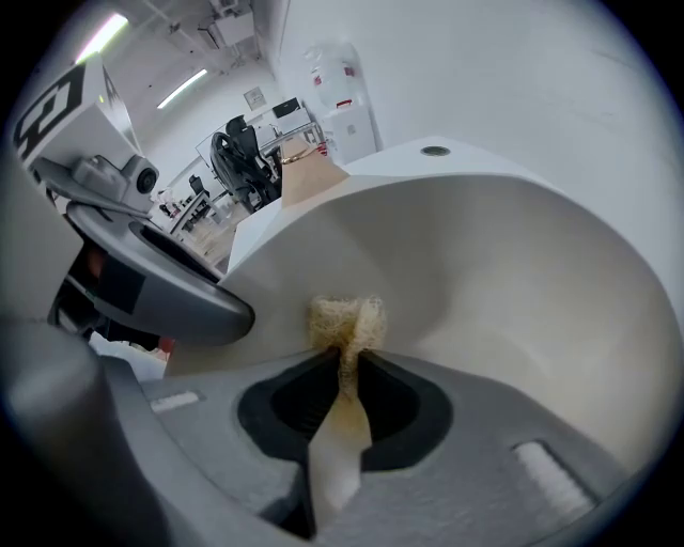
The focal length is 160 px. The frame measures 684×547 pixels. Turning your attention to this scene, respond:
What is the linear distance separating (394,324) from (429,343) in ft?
0.107

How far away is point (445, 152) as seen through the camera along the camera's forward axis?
1.011 ft

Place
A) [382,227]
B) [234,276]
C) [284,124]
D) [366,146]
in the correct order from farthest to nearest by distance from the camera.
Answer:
[284,124]
[366,146]
[382,227]
[234,276]

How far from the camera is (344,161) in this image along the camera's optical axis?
106.6 centimetres

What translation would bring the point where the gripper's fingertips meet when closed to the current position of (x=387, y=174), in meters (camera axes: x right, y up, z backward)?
(0.095, 0.237, -0.188)

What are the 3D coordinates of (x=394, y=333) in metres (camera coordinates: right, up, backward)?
(0.042, -0.055, -0.123)

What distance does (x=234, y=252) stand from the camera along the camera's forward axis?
29.4cm

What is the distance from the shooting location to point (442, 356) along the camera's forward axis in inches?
4.17

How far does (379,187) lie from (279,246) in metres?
0.073

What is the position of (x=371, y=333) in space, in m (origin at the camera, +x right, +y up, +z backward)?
(0.020, -0.049, -0.110)

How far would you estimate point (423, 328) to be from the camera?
119 mm

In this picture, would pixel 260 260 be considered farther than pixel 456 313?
No

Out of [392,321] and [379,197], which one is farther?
[392,321]

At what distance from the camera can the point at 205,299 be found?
0.064m

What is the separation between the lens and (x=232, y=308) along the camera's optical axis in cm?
7.3

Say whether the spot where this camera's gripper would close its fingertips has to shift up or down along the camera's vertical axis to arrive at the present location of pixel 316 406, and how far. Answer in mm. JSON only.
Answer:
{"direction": "down", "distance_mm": 34}

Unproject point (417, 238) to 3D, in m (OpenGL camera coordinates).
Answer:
(0.052, 0.020, -0.108)

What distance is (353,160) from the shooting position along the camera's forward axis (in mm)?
1069

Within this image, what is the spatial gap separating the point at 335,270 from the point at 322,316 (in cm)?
3.6

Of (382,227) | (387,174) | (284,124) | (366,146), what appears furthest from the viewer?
(284,124)

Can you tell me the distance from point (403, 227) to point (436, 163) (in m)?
0.303

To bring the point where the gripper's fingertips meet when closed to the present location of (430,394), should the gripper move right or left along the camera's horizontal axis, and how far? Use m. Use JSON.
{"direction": "right", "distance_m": 0.041}

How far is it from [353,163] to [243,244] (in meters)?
0.317

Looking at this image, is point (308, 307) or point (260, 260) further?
point (308, 307)

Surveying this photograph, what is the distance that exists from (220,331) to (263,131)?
104.99 inches

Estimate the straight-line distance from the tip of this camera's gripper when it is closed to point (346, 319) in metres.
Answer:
0.018

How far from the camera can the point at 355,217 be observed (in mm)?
104
